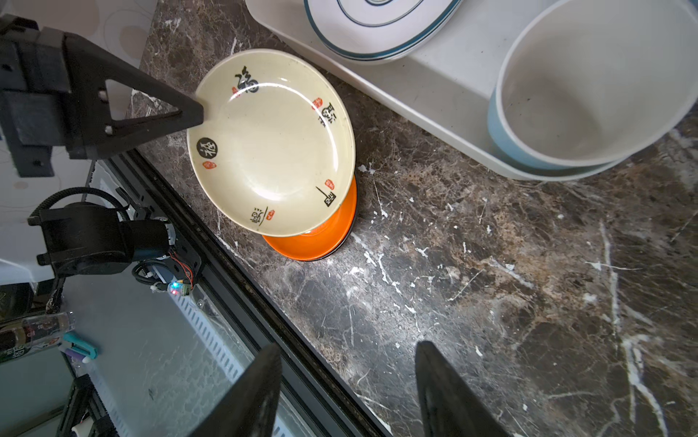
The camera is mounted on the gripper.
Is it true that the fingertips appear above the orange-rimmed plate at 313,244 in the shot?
No.

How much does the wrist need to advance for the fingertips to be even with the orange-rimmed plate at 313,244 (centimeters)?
It's 19.1 cm.

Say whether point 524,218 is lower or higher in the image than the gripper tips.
In the image, point 524,218 appears higher than the gripper tips.

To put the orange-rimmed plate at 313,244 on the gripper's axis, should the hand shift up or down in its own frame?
Go down.

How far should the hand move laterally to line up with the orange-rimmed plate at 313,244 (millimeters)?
That's 40 mm to the left.

